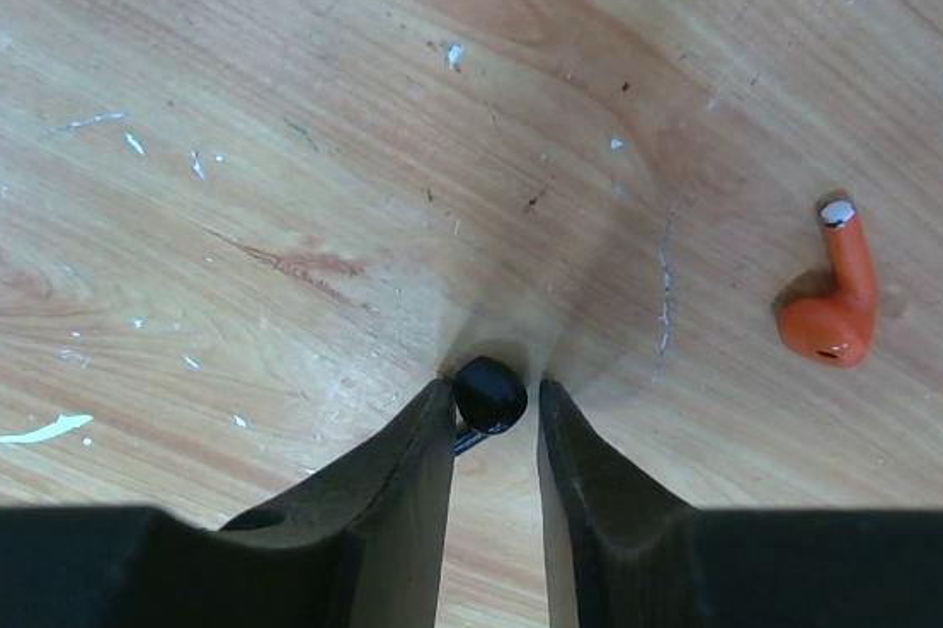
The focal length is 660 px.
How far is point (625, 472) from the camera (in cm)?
9.4
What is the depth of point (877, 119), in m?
0.10
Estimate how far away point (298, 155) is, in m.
0.11
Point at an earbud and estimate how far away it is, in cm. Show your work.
Pixel: (826, 329)
Edges: (813, 360), (863, 232)
Size in pixels = sqrt((863 - 813)^2 + (360 - 232)^2) = 137 px
Actual size: about 2.5 cm
Depth = focal length * actual size / size in pixels = 660 * 2.5 / 137 = 12.0 cm
